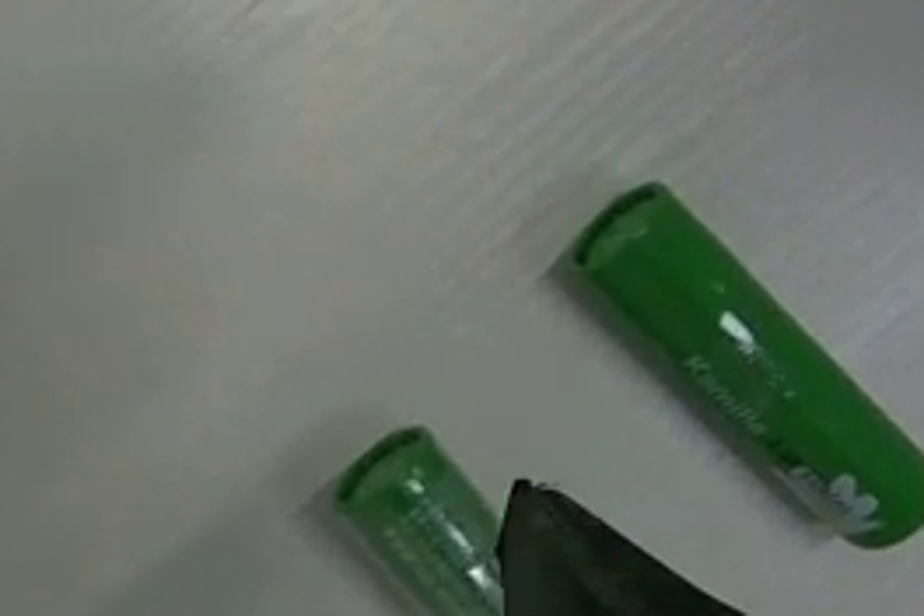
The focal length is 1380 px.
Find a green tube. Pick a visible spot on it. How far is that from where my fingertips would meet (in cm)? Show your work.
Where the fingertips would meet: pixel (199, 508), depth ≈ 14.9 cm
Green tube: pixel (656, 267), depth ≈ 20.4 cm
Ahead = object depth − fingertip depth = 20.4 − 14.9 = 5.5 cm
Right of the fingertips ≈ 6.6 cm
Down from the fingertips ≈ -2.9 cm
Distance = √(ahead² + right² + down²) = √(5.5² + 6.6² + (-2.9)²) = 9.1 cm
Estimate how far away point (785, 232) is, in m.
0.219
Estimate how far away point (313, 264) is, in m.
0.214
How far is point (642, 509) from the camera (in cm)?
22.5
